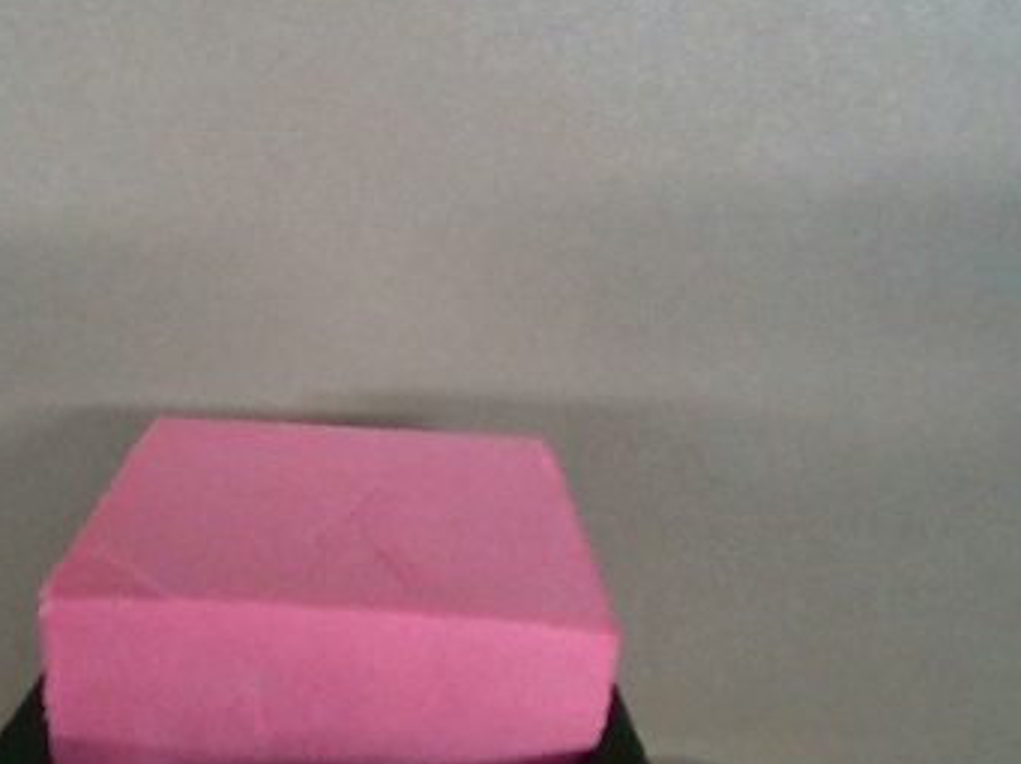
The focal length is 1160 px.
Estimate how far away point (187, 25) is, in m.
0.204
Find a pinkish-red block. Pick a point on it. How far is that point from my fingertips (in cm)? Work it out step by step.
Where the fingertips would meet: at (334, 727), depth ≈ 16.4 cm
Pinkish-red block: at (333, 636), depth ≈ 11.6 cm
Ahead = object depth - fingertip depth = 11.6 - 16.4 = -4.8 cm
Right of the fingertips ≈ 0.3 cm
Down from the fingertips ≈ -2.7 cm
Straight-line distance = √(ahead² + right² + down²) = √((-4.8)² + 0.3² + (-2.7)²) = 5.5 cm
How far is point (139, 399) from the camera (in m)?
0.214
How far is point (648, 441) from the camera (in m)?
0.223
